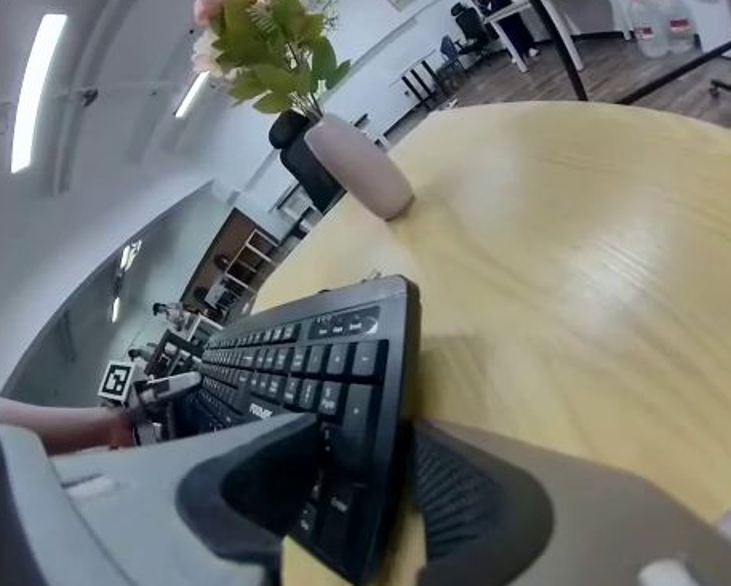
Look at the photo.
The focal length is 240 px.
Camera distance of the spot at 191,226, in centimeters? Estimated at 472.1 centimeters.
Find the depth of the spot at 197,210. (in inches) Looks like 182.2 inches.
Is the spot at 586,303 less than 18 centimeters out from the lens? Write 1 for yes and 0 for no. 1
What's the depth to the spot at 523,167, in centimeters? 16.5 centimeters, roughly.
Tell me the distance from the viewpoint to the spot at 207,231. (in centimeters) Maybe 489.7 centimeters.
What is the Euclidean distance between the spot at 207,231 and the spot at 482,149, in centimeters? 612.0 centimeters or so.
